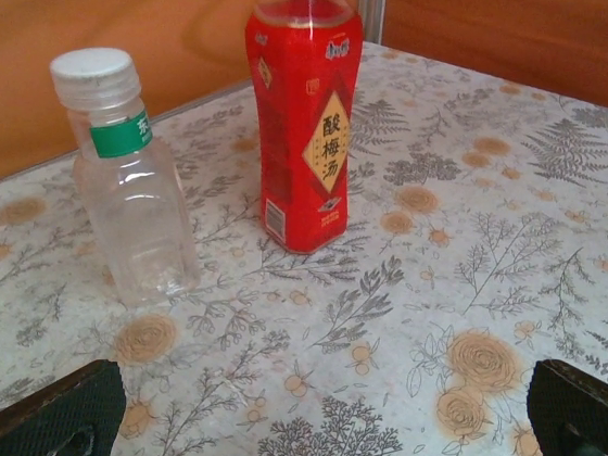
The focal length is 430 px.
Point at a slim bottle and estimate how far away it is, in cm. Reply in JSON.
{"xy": [125, 174], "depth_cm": 23.8}
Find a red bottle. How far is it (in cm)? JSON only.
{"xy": [303, 33], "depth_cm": 23.3}
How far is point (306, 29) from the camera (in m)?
0.23
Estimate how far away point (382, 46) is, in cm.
73.3
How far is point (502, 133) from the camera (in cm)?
50.2
